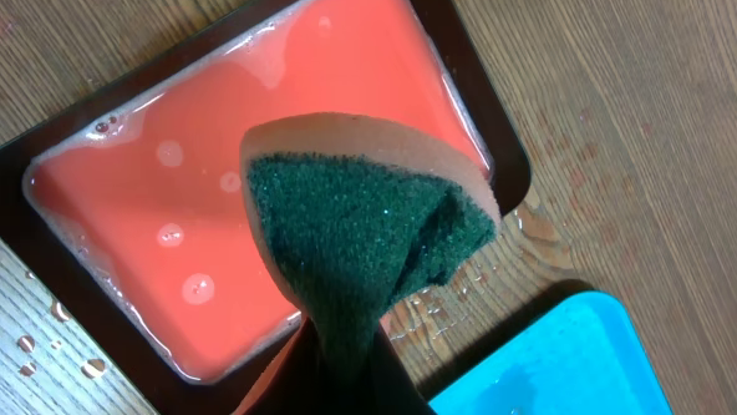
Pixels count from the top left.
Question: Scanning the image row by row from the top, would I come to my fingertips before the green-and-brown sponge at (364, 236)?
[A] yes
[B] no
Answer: [B]

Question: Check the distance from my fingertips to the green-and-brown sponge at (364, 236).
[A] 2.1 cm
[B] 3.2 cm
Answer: [B]

